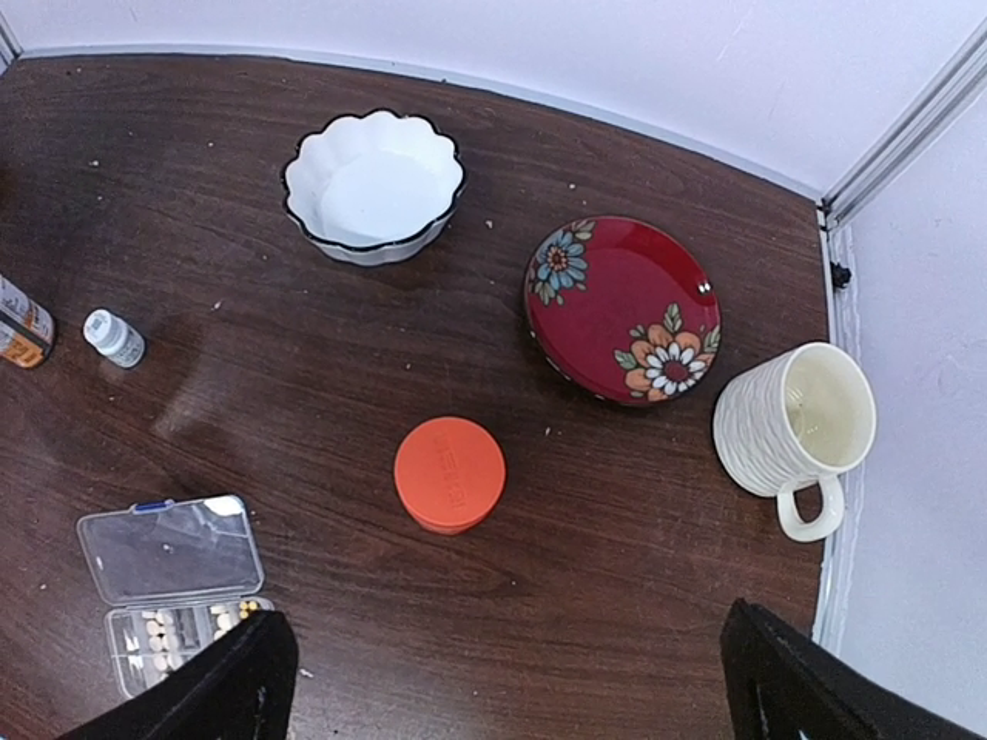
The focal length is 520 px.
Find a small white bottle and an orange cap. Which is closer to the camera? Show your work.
Small white bottle: pixel (108, 332), depth ≈ 29.3 cm
Orange cap: pixel (451, 470), depth ≈ 23.7 cm
Comparison: 23.7 < 29.3
Answer: orange cap
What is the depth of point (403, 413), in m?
0.351
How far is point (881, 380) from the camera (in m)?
0.411
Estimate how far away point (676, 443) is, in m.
0.368
